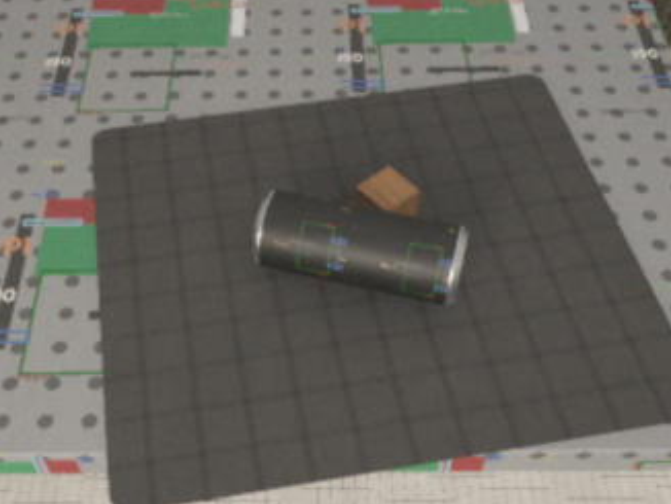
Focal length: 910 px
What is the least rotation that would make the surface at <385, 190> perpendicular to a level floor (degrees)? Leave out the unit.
90

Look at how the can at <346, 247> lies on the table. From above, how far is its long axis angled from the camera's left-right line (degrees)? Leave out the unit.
14

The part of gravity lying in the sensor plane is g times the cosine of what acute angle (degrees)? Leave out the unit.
51

